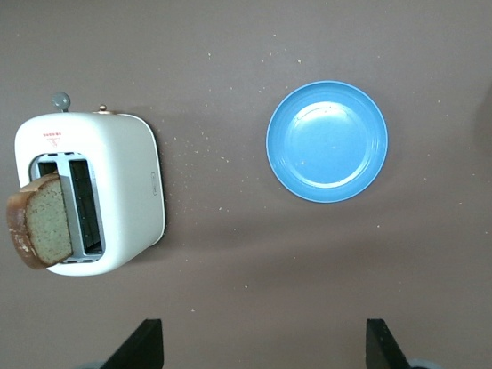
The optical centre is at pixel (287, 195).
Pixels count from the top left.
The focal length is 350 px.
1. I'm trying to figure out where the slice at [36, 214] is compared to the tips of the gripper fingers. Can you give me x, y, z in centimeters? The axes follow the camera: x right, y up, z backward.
(-28.6, 4.0, -24.0)
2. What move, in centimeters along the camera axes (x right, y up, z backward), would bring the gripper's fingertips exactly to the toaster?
(-23.0, 11.8, -27.9)
